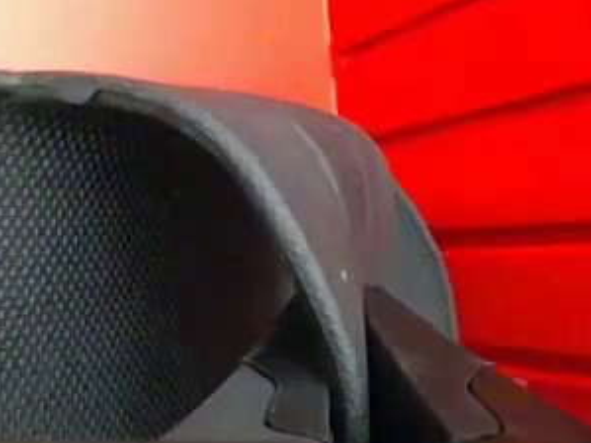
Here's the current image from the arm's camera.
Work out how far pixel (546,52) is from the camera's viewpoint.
5.8 in

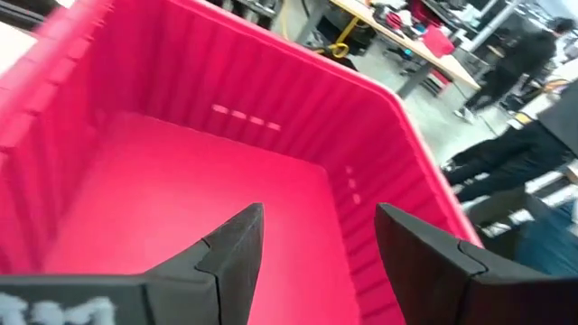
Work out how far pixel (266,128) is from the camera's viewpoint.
19.8 in

